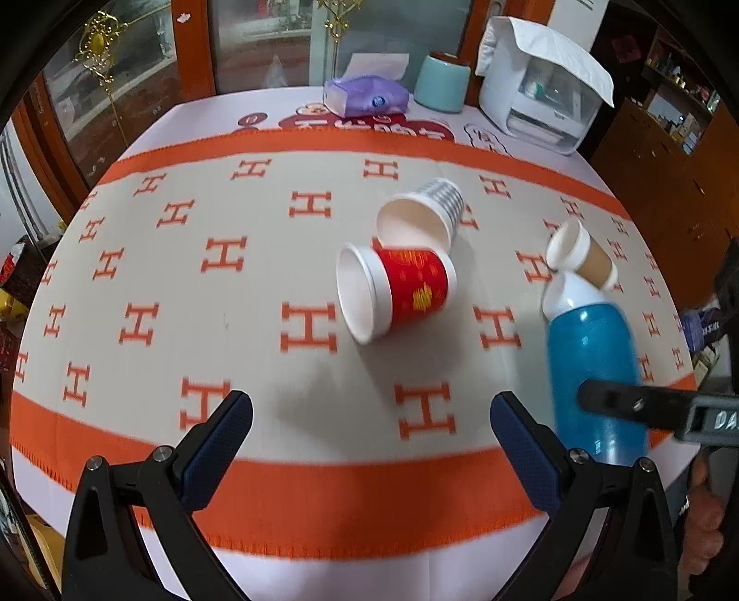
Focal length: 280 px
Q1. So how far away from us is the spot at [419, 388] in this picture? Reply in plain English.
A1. 22.0cm, roughly.

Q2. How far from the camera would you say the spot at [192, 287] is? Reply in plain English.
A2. It's 23.7cm away.

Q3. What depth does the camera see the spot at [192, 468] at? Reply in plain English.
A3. About 6.4cm.

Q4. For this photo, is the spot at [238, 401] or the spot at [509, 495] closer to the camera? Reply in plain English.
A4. It's the spot at [238, 401].

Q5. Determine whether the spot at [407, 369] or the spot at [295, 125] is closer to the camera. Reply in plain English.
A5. That would be the spot at [407, 369].

